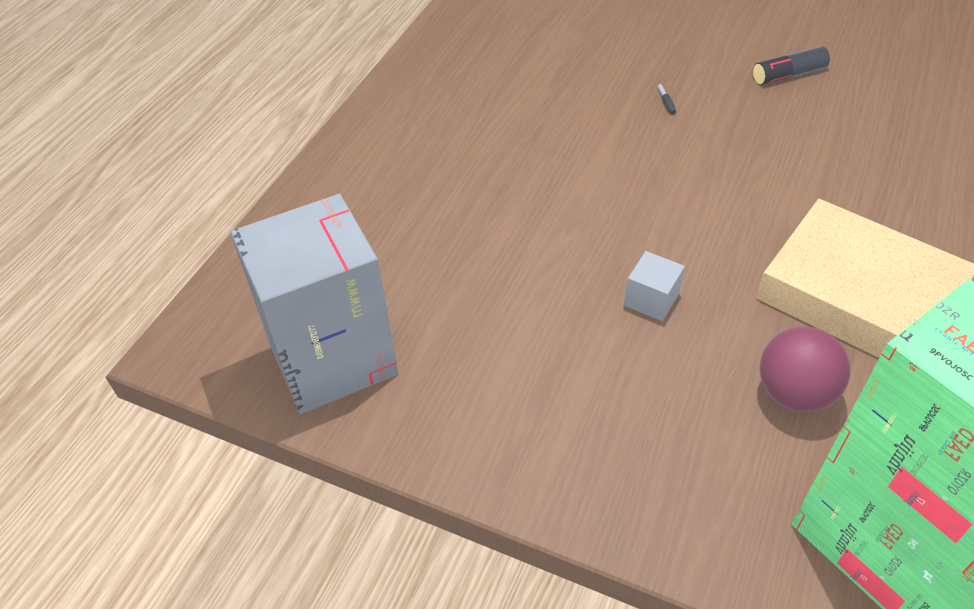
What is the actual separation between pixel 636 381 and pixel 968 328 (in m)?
0.244

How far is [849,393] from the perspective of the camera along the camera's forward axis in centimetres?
60.4

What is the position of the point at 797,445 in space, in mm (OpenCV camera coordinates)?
(205, 93, 579)

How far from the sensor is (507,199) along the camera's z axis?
29.04 inches

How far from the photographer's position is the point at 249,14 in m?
2.336

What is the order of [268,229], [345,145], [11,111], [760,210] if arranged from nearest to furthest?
[268,229], [760,210], [345,145], [11,111]

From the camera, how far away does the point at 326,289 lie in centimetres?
53.0

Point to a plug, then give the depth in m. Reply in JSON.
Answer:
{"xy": [667, 100], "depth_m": 0.805}

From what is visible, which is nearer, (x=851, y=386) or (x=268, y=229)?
(x=268, y=229)

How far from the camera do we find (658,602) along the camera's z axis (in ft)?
1.714

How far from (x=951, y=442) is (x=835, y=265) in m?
0.261

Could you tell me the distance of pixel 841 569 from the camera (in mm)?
521

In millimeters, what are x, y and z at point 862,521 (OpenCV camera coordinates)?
(206, 119, 482)

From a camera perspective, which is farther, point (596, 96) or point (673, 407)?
point (596, 96)

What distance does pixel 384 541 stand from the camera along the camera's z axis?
1366 mm

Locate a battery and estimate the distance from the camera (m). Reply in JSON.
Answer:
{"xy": [790, 65], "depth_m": 0.818}

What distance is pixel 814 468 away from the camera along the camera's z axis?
56.8cm

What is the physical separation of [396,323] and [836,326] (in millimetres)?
318

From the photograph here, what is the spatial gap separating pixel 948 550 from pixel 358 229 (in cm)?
36.9
